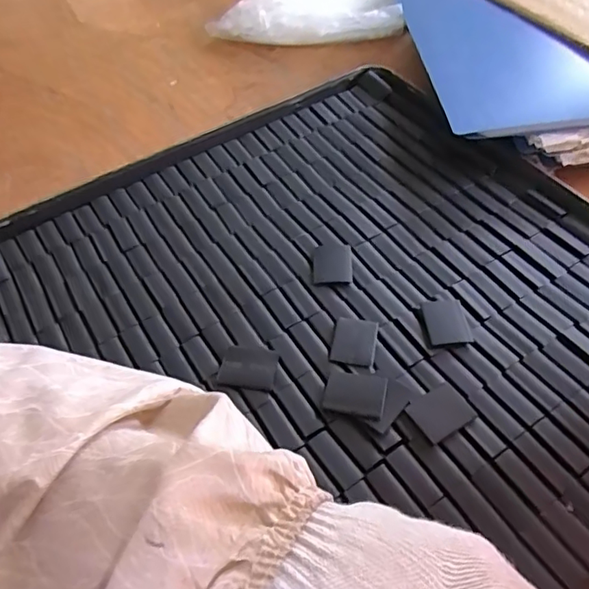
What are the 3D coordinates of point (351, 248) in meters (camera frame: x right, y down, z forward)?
(0.040, -0.032, 0.372)

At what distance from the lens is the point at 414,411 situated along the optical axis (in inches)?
11.77

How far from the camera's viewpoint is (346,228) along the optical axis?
0.390m

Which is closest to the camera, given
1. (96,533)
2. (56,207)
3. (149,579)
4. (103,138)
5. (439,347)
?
(149,579)

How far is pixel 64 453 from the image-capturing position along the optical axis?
22.4 centimetres

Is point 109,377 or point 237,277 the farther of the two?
point 237,277

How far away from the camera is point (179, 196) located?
424 mm

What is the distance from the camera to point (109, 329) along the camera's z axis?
352 mm

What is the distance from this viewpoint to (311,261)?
14.54 inches

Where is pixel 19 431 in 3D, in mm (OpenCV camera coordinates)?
(-122, 61, 237)

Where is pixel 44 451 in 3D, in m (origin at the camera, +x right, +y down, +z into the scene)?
(-0.106, 0.066, 0.225)

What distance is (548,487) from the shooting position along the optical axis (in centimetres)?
27.5

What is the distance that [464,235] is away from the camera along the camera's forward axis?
378 millimetres

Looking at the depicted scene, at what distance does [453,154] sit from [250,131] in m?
0.172

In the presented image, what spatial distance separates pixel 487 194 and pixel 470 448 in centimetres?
20.3

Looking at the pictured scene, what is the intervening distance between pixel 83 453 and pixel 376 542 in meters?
0.128

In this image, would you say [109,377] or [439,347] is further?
[439,347]

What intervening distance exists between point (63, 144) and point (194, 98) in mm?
135

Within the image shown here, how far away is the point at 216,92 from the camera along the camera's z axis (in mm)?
533

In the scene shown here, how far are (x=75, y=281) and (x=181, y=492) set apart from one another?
0.233 m

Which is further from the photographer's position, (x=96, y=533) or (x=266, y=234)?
(x=266, y=234)

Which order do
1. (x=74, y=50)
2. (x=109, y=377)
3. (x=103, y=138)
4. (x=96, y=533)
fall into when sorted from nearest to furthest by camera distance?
(x=96, y=533) < (x=109, y=377) < (x=103, y=138) < (x=74, y=50)

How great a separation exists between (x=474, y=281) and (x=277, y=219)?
148 millimetres
